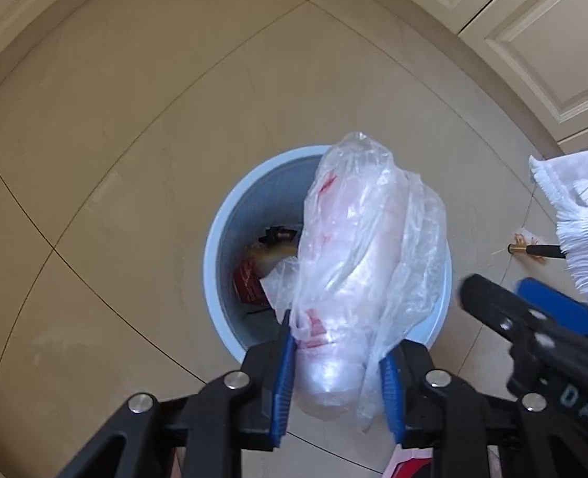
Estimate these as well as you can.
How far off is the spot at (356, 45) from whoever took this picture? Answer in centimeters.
approx. 64.1 centimeters
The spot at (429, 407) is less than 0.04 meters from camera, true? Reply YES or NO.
NO
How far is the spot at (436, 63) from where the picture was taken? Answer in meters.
approx. 0.685 meters
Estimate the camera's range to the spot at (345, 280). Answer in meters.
approx. 0.094 meters
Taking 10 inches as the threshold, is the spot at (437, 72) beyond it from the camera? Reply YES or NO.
YES
